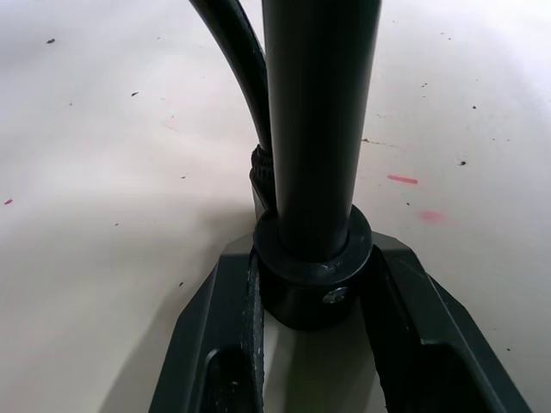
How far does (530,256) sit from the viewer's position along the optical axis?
0.347 ft

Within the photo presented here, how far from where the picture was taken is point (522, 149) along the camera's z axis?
5.58 inches

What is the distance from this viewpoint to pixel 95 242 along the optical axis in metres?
0.109

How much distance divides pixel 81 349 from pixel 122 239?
0.114 feet

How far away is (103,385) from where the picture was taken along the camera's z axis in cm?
8.3

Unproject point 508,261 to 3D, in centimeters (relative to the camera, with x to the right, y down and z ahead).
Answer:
(7.5, 1.8, 10.5)

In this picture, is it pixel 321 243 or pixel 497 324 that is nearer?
pixel 321 243

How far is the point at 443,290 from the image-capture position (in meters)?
0.067

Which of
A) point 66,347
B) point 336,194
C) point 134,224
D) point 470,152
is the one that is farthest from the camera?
point 470,152

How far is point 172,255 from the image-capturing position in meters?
0.106

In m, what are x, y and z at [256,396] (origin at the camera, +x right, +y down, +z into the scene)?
(-0.003, 0.036, 0.063)

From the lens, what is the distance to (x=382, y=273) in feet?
0.236

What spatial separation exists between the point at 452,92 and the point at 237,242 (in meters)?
0.150

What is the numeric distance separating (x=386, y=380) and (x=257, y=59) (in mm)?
74

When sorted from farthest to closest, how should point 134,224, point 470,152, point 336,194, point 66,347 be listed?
point 470,152, point 134,224, point 66,347, point 336,194

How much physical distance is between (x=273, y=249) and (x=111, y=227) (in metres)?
0.066

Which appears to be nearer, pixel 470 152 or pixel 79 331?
pixel 79 331

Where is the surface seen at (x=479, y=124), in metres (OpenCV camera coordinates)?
(0.095, -0.038, 0.153)

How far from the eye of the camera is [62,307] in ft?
0.313

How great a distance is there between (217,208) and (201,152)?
0.031m

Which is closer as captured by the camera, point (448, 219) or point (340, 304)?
point (340, 304)

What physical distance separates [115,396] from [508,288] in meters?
0.112

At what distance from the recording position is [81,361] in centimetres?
8.6
